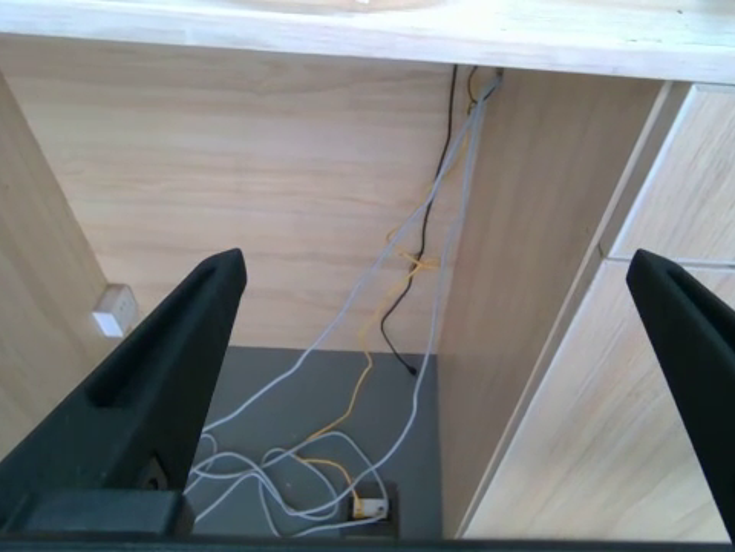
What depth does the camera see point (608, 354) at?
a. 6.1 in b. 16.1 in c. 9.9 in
b
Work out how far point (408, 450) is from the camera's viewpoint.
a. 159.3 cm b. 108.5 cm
b
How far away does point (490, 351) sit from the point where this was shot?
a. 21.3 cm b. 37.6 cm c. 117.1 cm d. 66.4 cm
d
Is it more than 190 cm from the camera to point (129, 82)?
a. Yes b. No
b
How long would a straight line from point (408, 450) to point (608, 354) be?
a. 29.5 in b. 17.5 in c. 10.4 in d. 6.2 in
a
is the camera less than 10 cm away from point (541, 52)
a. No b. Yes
a
